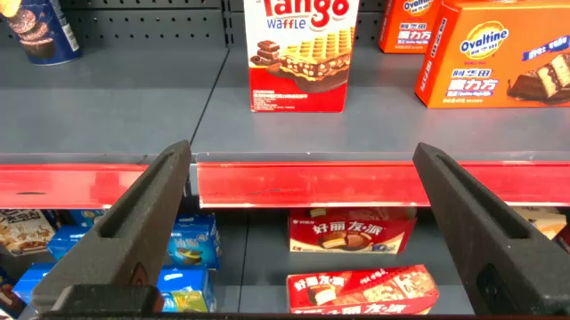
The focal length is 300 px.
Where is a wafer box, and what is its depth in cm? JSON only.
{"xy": [303, 53], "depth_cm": 27.5}
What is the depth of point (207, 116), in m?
0.307
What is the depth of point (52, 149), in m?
0.258
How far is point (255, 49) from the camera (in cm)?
26.8
